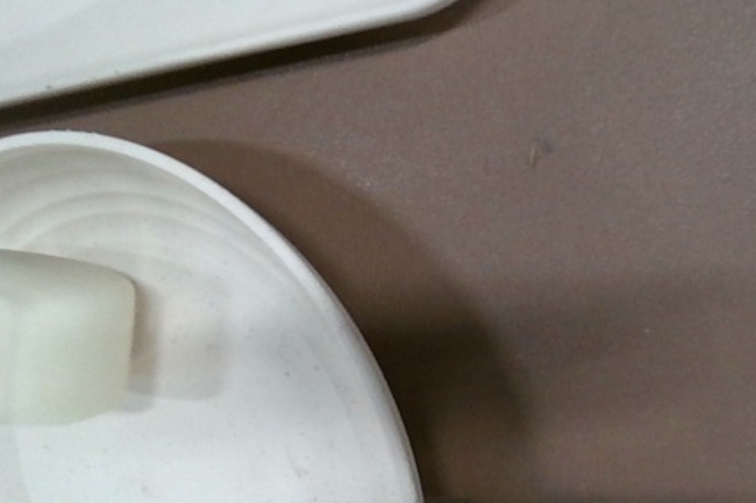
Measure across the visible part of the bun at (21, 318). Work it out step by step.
Physical span ≈ 4.3 cm
Endpoints: (21, 251), (21, 425)
Span in the image = 425 - 251 = 174 px
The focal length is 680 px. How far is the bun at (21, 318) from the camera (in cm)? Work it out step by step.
Depth = focal length * physical span / span in the image = 680 * 4.3 / 174 = 16.8 cm
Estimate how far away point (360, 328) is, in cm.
17.0
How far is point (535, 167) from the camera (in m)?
0.15
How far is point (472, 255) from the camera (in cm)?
15.8
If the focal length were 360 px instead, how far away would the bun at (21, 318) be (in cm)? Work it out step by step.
Depth = focal length * physical span / span in the image = 360 * 4.3 / 174 = 8.9 cm
